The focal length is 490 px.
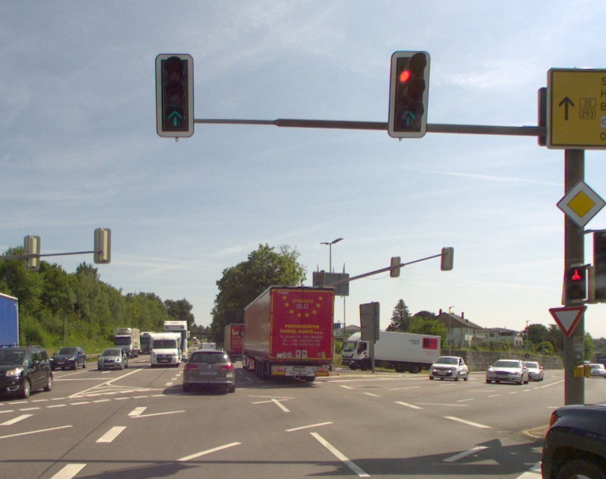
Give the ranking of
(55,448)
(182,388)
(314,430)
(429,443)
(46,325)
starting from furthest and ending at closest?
(46,325) > (182,388) > (314,430) > (429,443) > (55,448)

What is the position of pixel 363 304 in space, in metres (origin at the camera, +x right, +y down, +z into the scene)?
(4.36, 4.91, 38.85)

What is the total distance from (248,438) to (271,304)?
11385 mm

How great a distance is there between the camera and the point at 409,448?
7340 millimetres

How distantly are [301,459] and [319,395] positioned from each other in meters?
9.61

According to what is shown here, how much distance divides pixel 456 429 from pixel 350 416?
7.27 feet

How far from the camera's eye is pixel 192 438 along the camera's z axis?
756 cm

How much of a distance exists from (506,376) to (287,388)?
55.9ft

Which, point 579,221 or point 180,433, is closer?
point 180,433

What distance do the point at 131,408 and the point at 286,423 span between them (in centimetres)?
400

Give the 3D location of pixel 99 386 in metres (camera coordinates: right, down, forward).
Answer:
(-7.86, 5.45, 17.42)

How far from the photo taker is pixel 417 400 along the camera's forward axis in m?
15.2

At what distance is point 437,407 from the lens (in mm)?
13381

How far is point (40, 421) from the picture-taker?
892cm

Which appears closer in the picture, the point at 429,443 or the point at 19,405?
the point at 429,443

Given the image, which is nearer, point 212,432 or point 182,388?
point 212,432

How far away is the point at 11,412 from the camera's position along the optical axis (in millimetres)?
10185

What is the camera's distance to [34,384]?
1407 centimetres

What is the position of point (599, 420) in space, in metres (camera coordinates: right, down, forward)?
(2.19, 1.37, 4.00)

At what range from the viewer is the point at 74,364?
3160cm

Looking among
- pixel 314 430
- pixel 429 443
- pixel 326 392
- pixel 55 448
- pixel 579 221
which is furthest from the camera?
pixel 326 392

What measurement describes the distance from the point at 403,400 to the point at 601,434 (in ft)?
38.9

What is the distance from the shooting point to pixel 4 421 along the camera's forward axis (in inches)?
345
